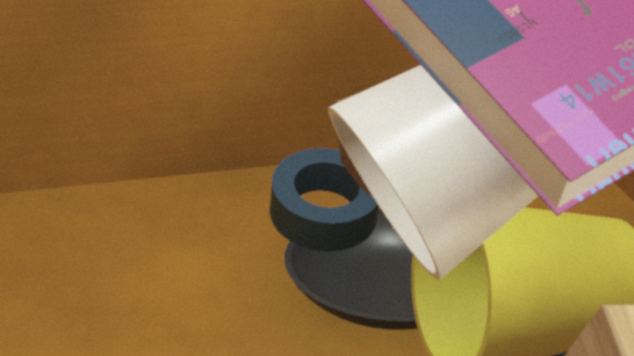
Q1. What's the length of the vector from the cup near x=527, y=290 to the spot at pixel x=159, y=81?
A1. 27.4 cm

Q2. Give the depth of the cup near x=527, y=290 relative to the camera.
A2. 47.2 cm

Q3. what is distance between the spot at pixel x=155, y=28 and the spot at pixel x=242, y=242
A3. 12.0 cm

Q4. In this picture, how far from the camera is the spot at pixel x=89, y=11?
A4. 64.5 cm

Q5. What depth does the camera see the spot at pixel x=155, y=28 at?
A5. 65.9 cm

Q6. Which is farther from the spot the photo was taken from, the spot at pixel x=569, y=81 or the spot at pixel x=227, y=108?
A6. The spot at pixel x=227, y=108

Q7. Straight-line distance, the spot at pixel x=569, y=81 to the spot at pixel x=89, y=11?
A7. 31.6 cm

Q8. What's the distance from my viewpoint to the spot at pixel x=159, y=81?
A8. 67.4 cm

